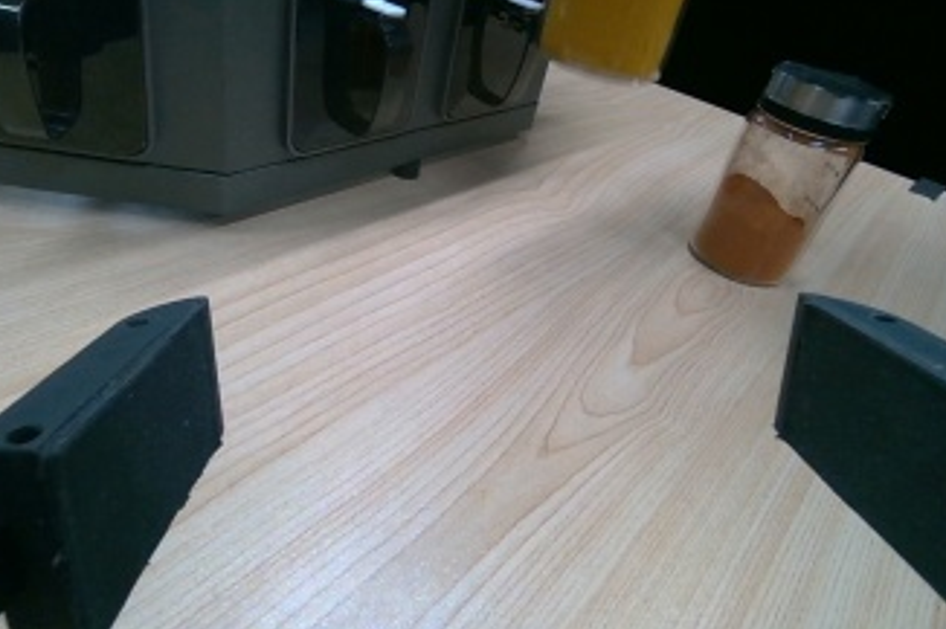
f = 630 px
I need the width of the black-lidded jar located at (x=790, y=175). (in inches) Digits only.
2.1
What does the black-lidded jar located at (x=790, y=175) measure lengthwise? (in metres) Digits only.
0.113
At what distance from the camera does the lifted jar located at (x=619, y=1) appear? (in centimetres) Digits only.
26.0
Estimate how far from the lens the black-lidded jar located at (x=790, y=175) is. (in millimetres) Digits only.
317
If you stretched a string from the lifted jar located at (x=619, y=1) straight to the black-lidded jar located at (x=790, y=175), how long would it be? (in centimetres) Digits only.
13.4
